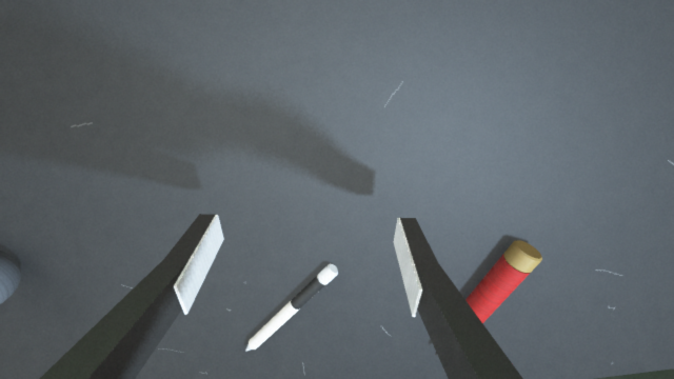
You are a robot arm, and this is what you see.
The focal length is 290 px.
I'm trying to tell which is farther from the camera, the point at (x=501, y=346) or the marker at (x=503, y=278).

point at (x=501, y=346)

I'm trying to tell which is farther from the camera, the point at (x=650, y=337) or the point at (x=189, y=22).

point at (x=650, y=337)

I'm trying to tell which is farther from the camera, the pen at (x=294, y=305) or the point at (x=510, y=90).

pen at (x=294, y=305)

